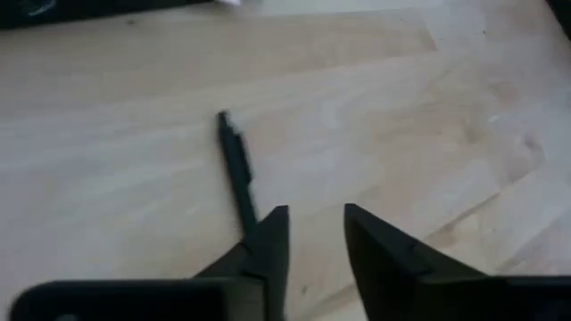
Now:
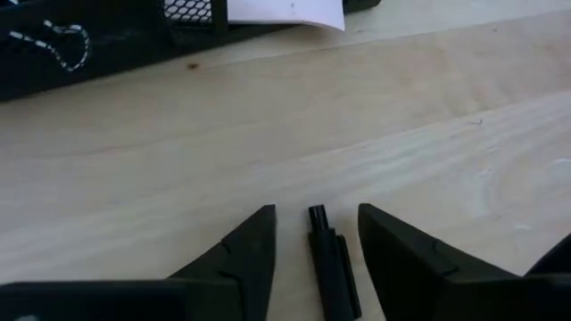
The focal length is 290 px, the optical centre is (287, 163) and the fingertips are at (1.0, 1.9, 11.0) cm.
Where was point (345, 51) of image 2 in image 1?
[243, 21]
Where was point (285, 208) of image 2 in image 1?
[199, 116]
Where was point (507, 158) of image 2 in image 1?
[354, 95]
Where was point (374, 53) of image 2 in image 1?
[263, 25]
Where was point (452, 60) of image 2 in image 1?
[321, 33]
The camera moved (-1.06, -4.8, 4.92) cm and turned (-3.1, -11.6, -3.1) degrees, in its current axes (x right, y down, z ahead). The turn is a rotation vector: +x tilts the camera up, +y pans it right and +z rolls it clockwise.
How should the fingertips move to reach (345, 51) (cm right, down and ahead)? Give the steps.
In image 1: (243, 21)
Lens distortion: small
Corrected for the turn = (243, 21) rotated by (3.1, 11.6, 3.1) degrees = (310, 2)
Shift in y = 2 - 51 = -49 px
Pixels from centre = 2 - 163 = -161 px
Depth = (focal length · move down - pixels from centre · move ahead) / shift = (290 · (-4.8) - (-161) · 4.92) / (-49) = (-1392 - (-792.12)) / (-49) = -599.88 / (-49) = 12.2 cm
Right of the camera = (x - centre x) · depth / focal length = (345 - 287) · 12.2 / 290 = 2.4 cm
Down from the camera = (y - centre y) · depth / focal length = (51 - 163) · 12.2 / 290 = -4.7 cm
From the fingertips = (right, down, depth) - fingertips = (2.4, -4.7, 12.2) - (1.0, 1.9, 11.0) = (1.4, -6.6, 1.2) cm
Between the fingers? no
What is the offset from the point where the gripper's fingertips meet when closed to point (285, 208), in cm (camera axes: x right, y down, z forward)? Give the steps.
In image 1: (199, 116)
Lens distortion: small
Corrected for the turn = (199, 116) rotated by (3.1, 11.6, 3.1) degrees = (263, 99)
Shift in y = 99 - 208 = -109 px
Pixels from centre = 99 - 163 = -64 px
Depth = (focal length · move down - pixels from centre · move ahead) / shift = (290 · (-4.8) - (-64) · 4.92) / (-109) = (-1392 - (-314.88)) / (-109) = -1077.12 / (-109) = 9.9 cm
Right of the camera = (x - centre x) · depth / focal length = (285 - 287) · 9.9 / 290 = -0.1 cm
Down from the camera = (y - centre y) · depth / focal length = (208 - 163) · 9.9 / 290 = 1.5 cm
From the fingertips = (right, down, depth) - fingertips = (-0.1, 1.5, 9.9) - (1.0, 1.9, 11.0) = (-1.1, -0.4, -1.1) cm
Between the fingers? yes
